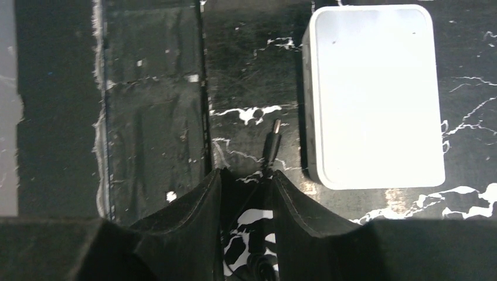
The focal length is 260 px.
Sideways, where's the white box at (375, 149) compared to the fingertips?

Best guess: 3.0 inches to the right.

